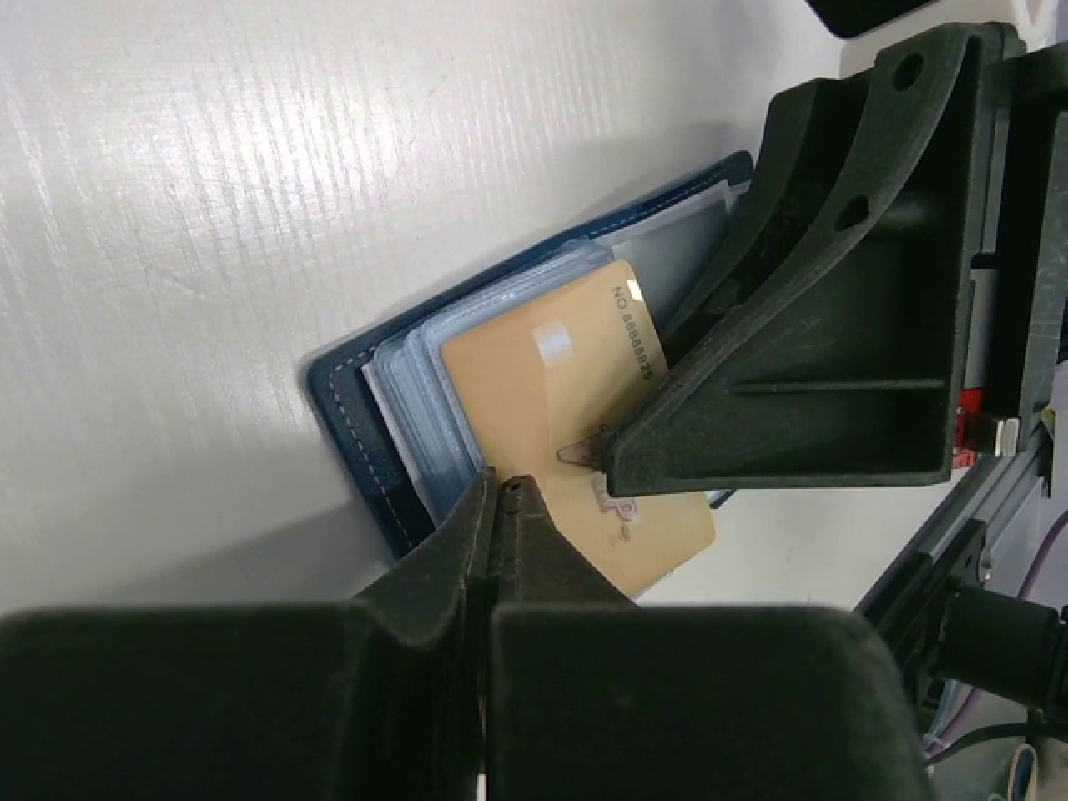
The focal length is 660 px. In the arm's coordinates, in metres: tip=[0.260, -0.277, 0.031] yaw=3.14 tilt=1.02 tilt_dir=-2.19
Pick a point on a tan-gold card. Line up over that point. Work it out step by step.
Tan-gold card: at (558, 367)
Spot straight below the gripper: (465, 479)
Offset right in the picture ≈ 0.013 m
Offset up in the picture ≈ 0.027 m
Picture right, in the arm's axes = (cos(yaw), sin(yaw)) = (cos(3.14), sin(3.14)) = (-1.000, 0.002)
Picture up, in the arm's axes = (-sin(yaw), cos(yaw)) = (-0.002, -1.000)
Move = offset right × picture right + offset up × picture up = 0.013 × (-1.000, 0.002) + 0.027 × (-0.002, -1.000) = (-0.013, -0.027) m
Goal = tip + move = (0.260, -0.277) + (-0.013, -0.027) = (0.247, -0.304) m
Length of the move = √((-0.013)² + (-0.027)²) = 0.030 m
Already lined up (within 0.02 m)? 0.030 ≥ 0.02, so no
